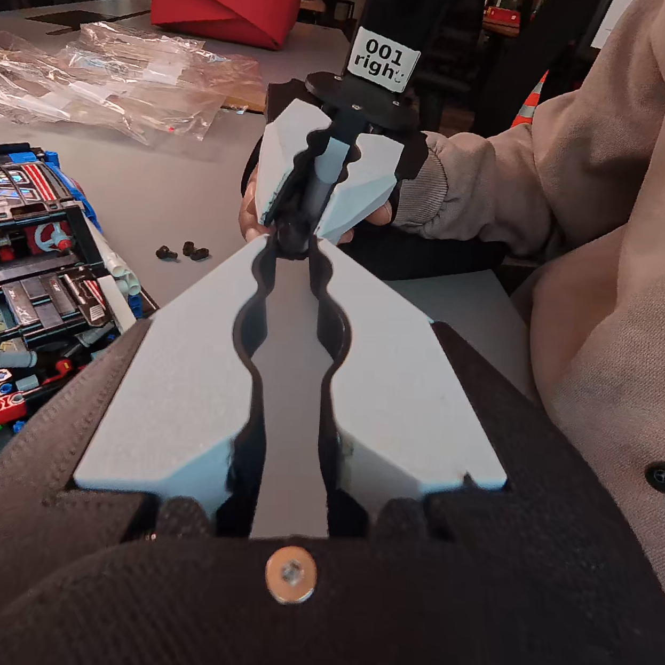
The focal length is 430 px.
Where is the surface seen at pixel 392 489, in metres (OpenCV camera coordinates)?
(0.009, 0.024, 0.071)

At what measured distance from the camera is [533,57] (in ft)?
3.534

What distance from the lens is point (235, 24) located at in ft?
2.701

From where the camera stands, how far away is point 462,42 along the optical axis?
11.963 feet

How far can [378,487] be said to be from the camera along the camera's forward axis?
2.88 inches

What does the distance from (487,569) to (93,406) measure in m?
0.064

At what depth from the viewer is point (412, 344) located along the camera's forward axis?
0.093 m

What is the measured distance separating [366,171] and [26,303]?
0.165 m

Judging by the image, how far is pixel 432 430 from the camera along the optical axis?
7.6cm

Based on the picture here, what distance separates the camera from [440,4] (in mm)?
214

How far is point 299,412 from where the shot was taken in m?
0.237

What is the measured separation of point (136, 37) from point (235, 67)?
13.1 centimetres

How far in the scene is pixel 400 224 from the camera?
35.5 centimetres

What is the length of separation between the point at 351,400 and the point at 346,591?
3.2cm

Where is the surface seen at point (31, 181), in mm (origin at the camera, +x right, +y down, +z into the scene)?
(-173, -86, 222)

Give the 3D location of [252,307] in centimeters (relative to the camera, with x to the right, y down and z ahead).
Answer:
(-1.9, -0.6, 10.0)
